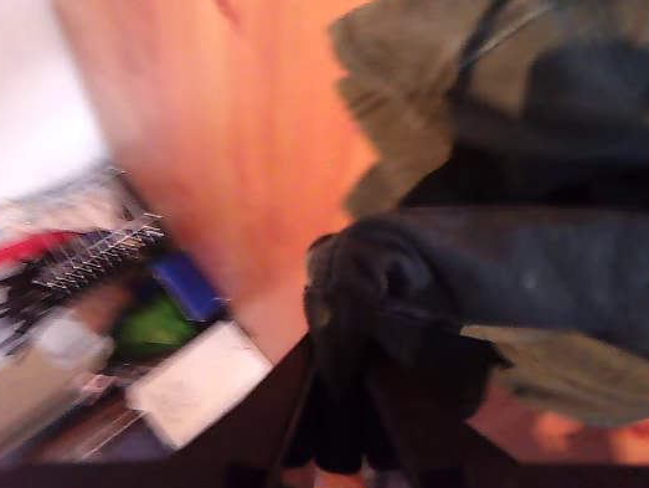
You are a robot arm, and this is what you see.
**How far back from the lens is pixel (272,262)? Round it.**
Around 19 in.

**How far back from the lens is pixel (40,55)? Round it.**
Around 25 in.

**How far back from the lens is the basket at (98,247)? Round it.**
Around 30 in.

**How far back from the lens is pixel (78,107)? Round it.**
Around 28 in.

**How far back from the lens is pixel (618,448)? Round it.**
Around 10 in.

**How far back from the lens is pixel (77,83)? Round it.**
Around 27 in.

